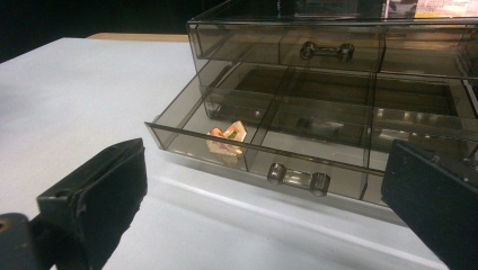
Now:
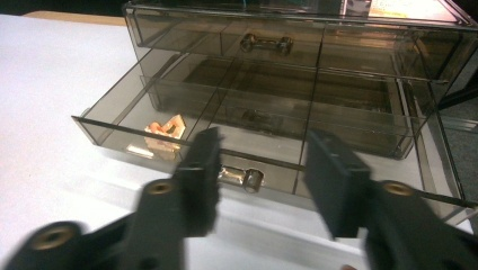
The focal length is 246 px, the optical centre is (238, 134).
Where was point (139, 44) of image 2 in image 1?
[198, 56]
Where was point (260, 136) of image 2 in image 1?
[314, 143]
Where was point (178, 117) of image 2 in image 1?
[239, 123]
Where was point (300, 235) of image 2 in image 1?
[366, 243]
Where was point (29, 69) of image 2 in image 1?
[95, 83]
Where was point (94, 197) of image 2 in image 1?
[159, 198]
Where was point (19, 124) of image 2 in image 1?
[91, 131]
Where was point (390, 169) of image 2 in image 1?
hidden
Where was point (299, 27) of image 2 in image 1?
[361, 33]
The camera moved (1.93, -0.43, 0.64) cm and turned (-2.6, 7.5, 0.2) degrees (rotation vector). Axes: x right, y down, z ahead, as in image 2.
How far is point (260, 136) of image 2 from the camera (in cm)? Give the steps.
In image 1: (314, 143)
Lens distortion: small
With the camera's turn undone = (314, 143) rotated by (2.6, -7.5, -0.2) degrees = (280, 132)
Parallax in x = 280 - 260 = 20 px
Pixels from centre = 280 - 238 = 42 px
Depth = (focal length * move right - pixels from centre * move ahead) / parallax = (246 * 1.93 - 42 * 0.64) / 20 = (474.78 - 26.88) / 20 = 447.9 / 20 = 22.4 cm
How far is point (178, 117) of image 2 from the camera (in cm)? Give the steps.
In image 1: (239, 123)
Lens distortion: small
With the camera's turn undone = (239, 123) rotated by (2.6, -7.5, -0.2) degrees = (207, 112)
Parallax in x = 207 - 178 = 29 px
Pixels from centre = 207 - 238 = -31 px
Depth = (focal length * move right - pixels from centre * move ahead) / parallax = (246 * 1.93 - (-31) * 0.64) / 29 = (474.78 - (-19.84)) / 29 = 494.62 / 29 = 17.1 cm
